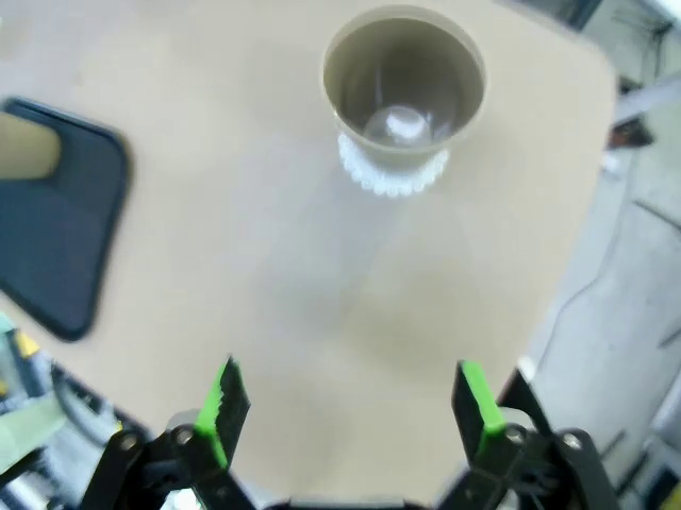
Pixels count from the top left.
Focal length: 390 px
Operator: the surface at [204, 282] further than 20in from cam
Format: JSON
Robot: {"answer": false}
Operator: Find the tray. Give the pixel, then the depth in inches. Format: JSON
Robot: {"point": [53, 244], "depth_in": 14.7}
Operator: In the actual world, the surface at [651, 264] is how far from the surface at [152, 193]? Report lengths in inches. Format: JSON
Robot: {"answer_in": 59.3}
